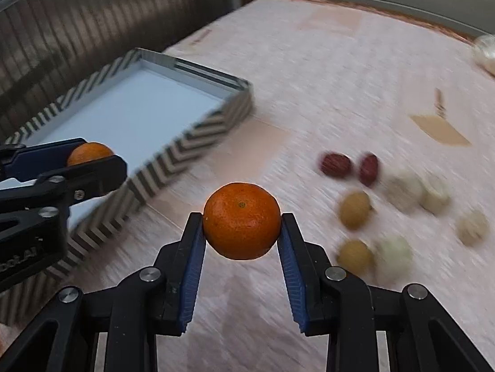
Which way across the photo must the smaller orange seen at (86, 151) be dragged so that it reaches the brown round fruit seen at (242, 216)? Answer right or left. right
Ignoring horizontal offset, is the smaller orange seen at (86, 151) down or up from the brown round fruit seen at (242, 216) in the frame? up
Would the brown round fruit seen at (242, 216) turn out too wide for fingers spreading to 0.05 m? no
